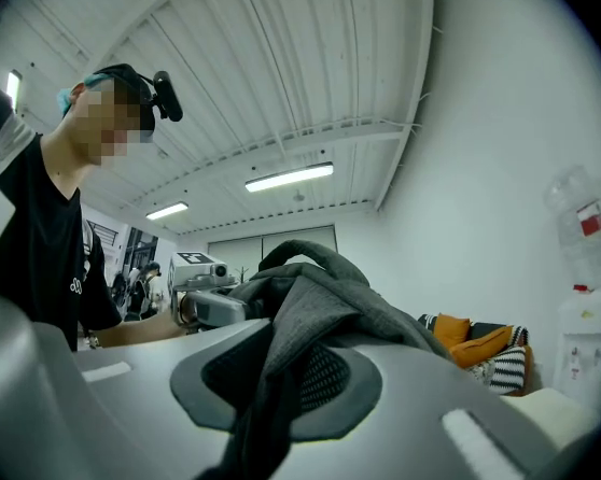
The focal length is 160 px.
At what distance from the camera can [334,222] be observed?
3475mm

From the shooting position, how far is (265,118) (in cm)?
152.3

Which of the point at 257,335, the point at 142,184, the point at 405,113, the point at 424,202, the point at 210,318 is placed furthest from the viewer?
the point at 142,184

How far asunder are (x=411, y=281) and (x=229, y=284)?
2.80 metres

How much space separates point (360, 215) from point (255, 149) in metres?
2.47

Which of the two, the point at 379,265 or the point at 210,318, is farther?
the point at 379,265

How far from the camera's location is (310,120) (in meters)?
1.60

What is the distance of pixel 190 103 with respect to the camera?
1.16 meters

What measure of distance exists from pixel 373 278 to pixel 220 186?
3.20m

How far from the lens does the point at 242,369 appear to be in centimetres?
6.9

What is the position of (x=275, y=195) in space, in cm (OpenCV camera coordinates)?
(-46.3, -83.4, 293.5)

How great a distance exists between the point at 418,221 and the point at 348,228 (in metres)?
1.53

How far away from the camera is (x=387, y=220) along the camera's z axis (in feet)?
9.99

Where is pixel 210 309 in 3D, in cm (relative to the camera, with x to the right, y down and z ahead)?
(-9.9, 7.8, 15.7)

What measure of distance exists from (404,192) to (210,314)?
2.76 metres

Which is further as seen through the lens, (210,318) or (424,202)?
(424,202)

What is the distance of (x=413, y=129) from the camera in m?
1.53

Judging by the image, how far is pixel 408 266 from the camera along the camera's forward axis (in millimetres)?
2342

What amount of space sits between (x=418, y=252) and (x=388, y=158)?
1.43 metres

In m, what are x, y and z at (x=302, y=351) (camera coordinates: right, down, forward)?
(0.002, 0.059, 0.076)

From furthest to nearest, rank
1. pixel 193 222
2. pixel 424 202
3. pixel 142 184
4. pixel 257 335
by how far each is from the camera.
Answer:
1. pixel 193 222
2. pixel 142 184
3. pixel 424 202
4. pixel 257 335

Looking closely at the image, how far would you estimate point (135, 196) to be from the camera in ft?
7.37

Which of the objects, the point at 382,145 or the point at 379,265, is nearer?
the point at 382,145
